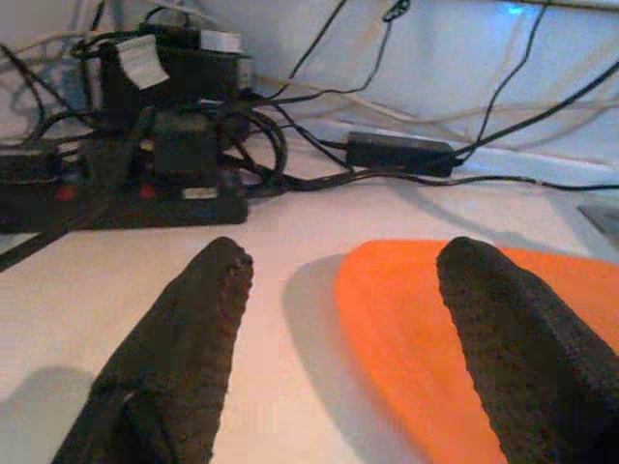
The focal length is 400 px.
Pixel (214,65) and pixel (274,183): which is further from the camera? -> pixel (214,65)
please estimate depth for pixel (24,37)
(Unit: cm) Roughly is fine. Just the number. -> 44
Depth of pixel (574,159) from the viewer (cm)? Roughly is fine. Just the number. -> 50
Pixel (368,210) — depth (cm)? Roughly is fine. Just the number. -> 38
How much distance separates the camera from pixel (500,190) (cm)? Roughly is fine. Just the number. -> 47
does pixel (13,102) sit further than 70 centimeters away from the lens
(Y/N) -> N
